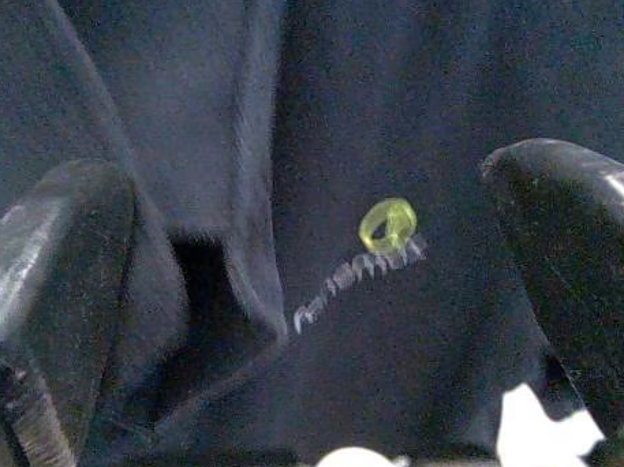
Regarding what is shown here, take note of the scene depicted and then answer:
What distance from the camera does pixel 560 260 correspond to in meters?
0.083

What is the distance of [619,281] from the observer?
0.071m

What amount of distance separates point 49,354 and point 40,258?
1.1 cm

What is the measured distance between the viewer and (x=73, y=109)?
0.285ft

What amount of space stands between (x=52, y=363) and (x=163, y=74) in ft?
0.189

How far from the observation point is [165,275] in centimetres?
10.0

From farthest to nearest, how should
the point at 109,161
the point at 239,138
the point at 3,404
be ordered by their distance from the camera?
the point at 239,138 > the point at 109,161 > the point at 3,404

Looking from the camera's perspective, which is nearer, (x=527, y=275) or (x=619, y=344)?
(x=619, y=344)

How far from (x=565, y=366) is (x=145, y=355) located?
0.230ft

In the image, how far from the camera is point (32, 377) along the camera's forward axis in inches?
2.30

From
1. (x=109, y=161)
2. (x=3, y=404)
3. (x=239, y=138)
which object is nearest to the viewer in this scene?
(x=3, y=404)

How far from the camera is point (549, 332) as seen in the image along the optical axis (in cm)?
8.8

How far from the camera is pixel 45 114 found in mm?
87

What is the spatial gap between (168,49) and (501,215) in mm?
67

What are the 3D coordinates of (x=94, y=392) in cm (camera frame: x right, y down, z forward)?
(-2.9, 2.1, 7.3)

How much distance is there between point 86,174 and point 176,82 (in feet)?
0.097

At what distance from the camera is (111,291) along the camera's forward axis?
0.079 m

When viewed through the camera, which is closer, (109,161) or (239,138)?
(109,161)

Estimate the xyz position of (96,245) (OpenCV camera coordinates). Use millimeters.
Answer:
(-30, 2, 75)

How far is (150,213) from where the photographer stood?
0.300 feet

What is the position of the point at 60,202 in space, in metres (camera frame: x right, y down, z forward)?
(-0.034, -0.004, 0.071)
